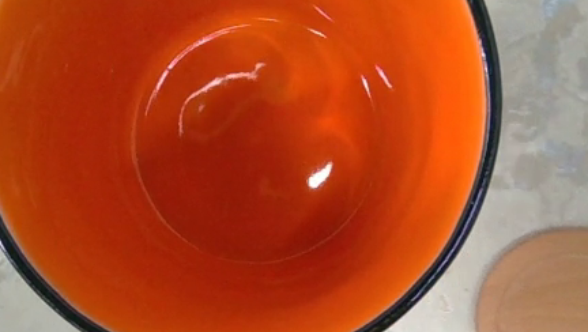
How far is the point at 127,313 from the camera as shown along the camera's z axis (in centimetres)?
9.8

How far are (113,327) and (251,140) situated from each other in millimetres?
62

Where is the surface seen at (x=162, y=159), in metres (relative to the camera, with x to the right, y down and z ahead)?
(-0.031, -0.001, 0.140)

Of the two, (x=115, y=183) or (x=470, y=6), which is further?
(x=115, y=183)

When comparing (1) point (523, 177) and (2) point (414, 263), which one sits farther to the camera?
(1) point (523, 177)

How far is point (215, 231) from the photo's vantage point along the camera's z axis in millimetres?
140

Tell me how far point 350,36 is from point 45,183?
0.230 feet

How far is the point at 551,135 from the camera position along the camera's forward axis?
0.298 metres

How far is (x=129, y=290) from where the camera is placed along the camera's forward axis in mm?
106

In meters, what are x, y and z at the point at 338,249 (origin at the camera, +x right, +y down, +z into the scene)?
(0.010, 0.018, 0.127)

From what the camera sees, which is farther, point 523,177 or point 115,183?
point 523,177

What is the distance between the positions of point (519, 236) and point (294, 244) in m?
0.195

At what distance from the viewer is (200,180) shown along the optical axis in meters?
0.141

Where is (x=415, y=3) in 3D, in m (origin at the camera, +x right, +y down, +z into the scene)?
(0.022, -0.029, 0.108)

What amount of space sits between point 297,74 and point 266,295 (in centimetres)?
5.3

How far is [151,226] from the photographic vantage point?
0.133 m

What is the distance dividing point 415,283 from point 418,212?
21mm

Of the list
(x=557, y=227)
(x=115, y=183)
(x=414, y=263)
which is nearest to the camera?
(x=414, y=263)

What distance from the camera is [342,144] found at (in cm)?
13.7

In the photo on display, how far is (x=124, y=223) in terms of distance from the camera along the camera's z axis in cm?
12.5

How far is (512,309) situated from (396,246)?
209 millimetres

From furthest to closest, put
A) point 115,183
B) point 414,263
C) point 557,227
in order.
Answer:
1. point 557,227
2. point 115,183
3. point 414,263

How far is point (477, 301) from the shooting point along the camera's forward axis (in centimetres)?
29.7
